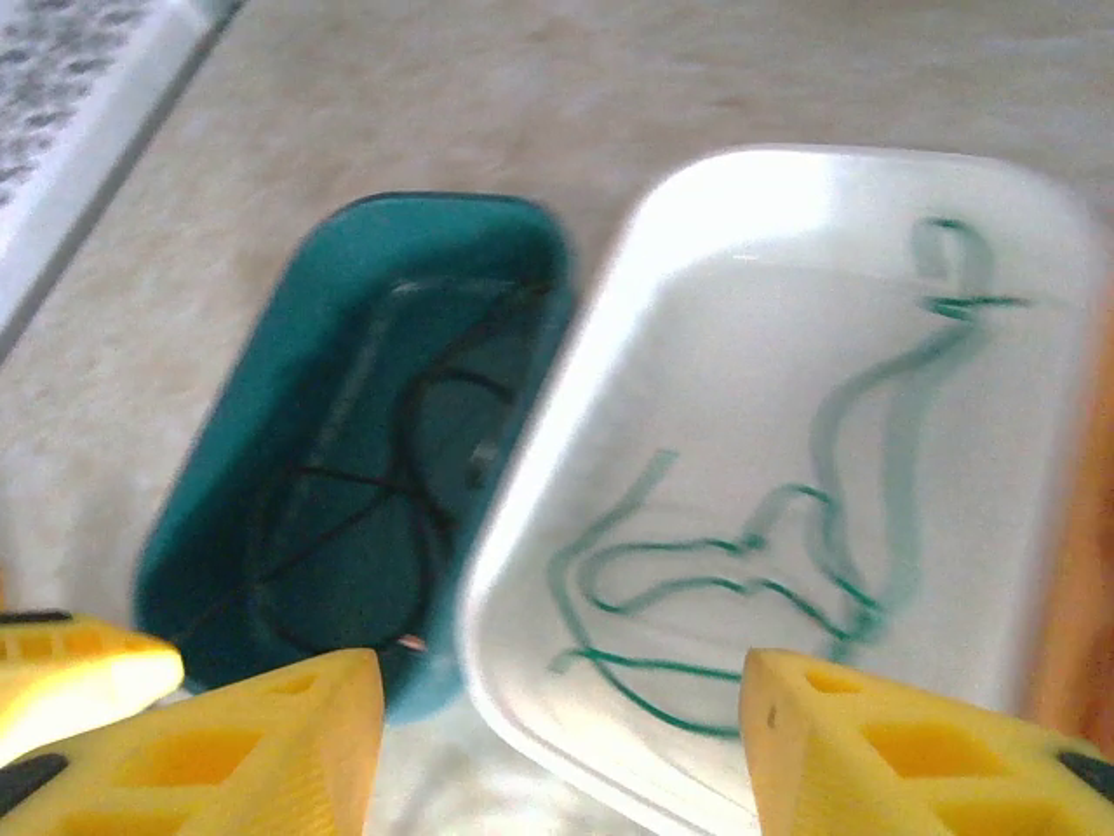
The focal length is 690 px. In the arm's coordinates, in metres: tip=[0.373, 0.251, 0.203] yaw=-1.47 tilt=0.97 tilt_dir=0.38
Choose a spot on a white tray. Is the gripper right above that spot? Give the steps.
White tray: pixel (759, 283)
Spot straight below the gripper: (748, 733)
Offset right in the picture ≈ 0.029 m
Offset up in the picture ≈ 0.190 m
Picture right, in the arm's axes = (cos(yaw), sin(yaw)) = (cos(-1.47), sin(-1.47)) = (0.101, -0.995)
Picture up, in the arm's axes = (-sin(yaw), cos(yaw)) = (0.995, 0.101)
Move = offset right * picture right + offset up * picture up = 0.029 * (0.101, -0.995) + 0.190 * (0.995, 0.101) = (0.192, -0.010) m
Target = tip + move = (0.373, 0.251) + (0.192, -0.010) = (0.565, 0.241) m
Distance to move = sqrt(0.192^2 + (-0.010)^2) = 0.192 m
Lined up (within 0.02 m)? 0.192 >= 0.02, so no
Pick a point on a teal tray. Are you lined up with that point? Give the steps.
Teal tray: pixel (404, 274)
Spot straight below the gripper: (748, 733)
Offset right in the picture ≈ -0.156 m
Offset up in the picture ≈ 0.237 m
Picture right, in the arm's axes = (cos(yaw), sin(yaw)) = (cos(-1.47), sin(-1.47)) = (0.101, -0.995)
Picture up, in the arm's axes = (-sin(yaw), cos(yaw)) = (0.995, 0.101)
Move = offset right * picture right + offset up * picture up = -0.156 * (0.101, -0.995) + 0.237 * (0.995, 0.101) = (0.220, 0.179) m
Target = tip + move = (0.373, 0.251) + (0.220, 0.179) = (0.593, 0.430) m
Distance to move = sqrt(0.220^2 + 0.179^2) = 0.284 m
Lined up (within 0.02 m)? 0.284 >= 0.02, so no
